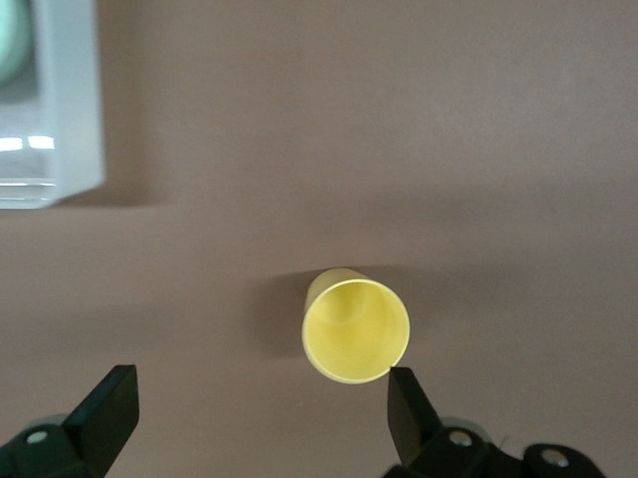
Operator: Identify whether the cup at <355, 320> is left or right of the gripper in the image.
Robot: right
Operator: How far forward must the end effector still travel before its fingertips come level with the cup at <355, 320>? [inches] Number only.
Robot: 8.4
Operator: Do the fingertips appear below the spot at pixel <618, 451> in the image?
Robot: no
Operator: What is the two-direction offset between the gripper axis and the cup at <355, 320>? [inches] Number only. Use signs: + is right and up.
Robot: 2.7, -1.4
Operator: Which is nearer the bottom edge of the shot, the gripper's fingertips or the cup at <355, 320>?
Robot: the gripper's fingertips
